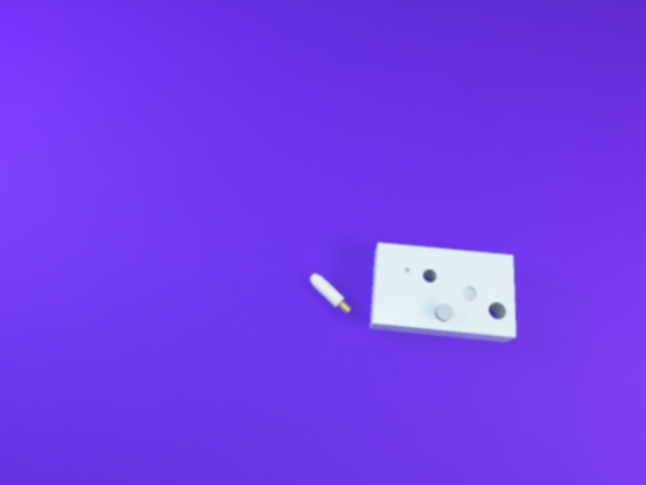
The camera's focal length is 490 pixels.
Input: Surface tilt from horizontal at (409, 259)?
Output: ~0 deg
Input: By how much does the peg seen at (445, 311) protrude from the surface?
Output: ~0.9 cm
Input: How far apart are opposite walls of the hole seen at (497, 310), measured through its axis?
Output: ~1.8 cm
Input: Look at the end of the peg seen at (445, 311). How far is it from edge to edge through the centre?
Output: ~1.7 cm
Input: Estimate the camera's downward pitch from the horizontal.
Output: ~70 deg
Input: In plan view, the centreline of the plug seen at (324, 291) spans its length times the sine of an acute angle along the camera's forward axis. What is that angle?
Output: ~45 deg
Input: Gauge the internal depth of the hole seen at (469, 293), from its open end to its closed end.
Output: ~0.5 cm
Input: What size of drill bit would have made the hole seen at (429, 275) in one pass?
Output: ~1.5 cm
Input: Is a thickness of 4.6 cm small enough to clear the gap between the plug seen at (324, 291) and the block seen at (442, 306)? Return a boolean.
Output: false
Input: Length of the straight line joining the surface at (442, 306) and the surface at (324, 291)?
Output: ~12.0 cm
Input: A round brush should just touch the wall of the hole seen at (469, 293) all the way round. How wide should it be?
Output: ~1.6 cm
